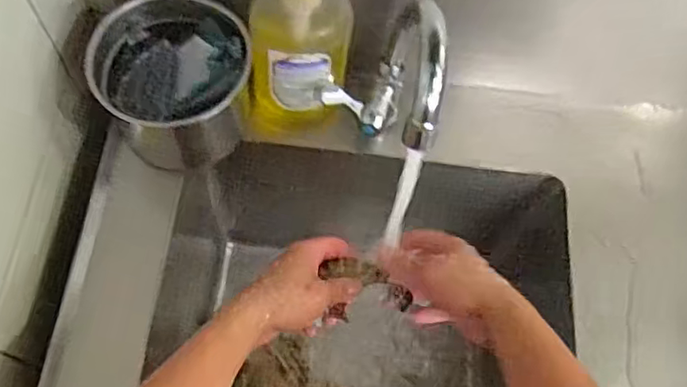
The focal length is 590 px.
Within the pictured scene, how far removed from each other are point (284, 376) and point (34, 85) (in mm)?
499

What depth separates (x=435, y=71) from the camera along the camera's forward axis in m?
0.396

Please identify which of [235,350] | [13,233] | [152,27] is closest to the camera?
[235,350]

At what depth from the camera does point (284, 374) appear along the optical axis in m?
0.825

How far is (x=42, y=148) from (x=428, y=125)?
404 millimetres

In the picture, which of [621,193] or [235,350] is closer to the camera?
[235,350]

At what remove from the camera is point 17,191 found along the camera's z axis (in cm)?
55.4

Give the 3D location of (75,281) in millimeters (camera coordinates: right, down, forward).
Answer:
(-267, 88, 564)

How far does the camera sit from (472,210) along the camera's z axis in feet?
2.208

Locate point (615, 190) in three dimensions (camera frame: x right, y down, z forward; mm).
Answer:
(288, -1, 671)

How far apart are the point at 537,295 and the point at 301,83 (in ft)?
1.064

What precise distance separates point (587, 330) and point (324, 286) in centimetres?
27.6

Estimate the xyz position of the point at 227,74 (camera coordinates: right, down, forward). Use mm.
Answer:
(-117, -118, 594)

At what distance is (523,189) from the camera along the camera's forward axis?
0.651 m

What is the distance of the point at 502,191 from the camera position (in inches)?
26.00

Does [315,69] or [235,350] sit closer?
[235,350]

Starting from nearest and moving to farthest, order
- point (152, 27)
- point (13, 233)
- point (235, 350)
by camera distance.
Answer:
point (235, 350), point (13, 233), point (152, 27)

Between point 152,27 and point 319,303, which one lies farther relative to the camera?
point 152,27

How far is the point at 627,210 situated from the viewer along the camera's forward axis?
0.676 meters

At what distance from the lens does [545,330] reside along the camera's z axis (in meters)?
0.434

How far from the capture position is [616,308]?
600 millimetres

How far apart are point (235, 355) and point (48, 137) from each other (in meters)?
0.324

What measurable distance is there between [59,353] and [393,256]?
32.6 cm
